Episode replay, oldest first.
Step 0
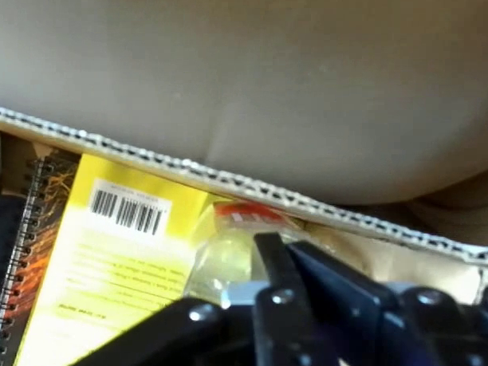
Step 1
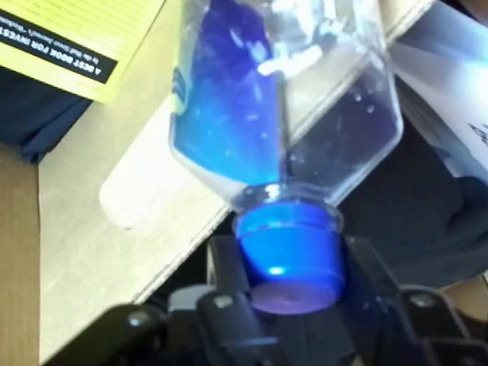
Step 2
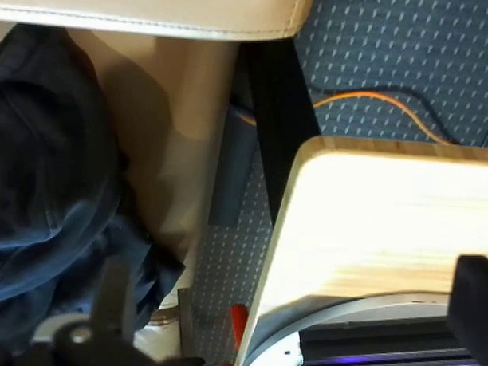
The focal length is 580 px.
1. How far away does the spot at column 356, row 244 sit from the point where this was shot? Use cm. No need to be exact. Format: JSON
{"result_cm": 41}
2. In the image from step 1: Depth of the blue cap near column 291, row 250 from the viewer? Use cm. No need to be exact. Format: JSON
{"result_cm": 15}
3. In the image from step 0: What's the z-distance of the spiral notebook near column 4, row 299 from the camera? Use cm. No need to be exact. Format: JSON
{"result_cm": 32}
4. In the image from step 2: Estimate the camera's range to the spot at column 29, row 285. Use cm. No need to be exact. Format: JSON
{"result_cm": 59}
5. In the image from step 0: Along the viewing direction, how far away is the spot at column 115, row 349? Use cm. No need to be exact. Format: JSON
{"result_cm": 11}
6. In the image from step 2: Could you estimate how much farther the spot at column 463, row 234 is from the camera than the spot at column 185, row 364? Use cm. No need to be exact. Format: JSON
{"result_cm": 32}
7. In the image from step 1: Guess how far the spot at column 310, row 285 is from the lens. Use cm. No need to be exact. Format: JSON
{"result_cm": 15}
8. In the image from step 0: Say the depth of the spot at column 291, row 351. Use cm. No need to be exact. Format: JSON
{"result_cm": 10}
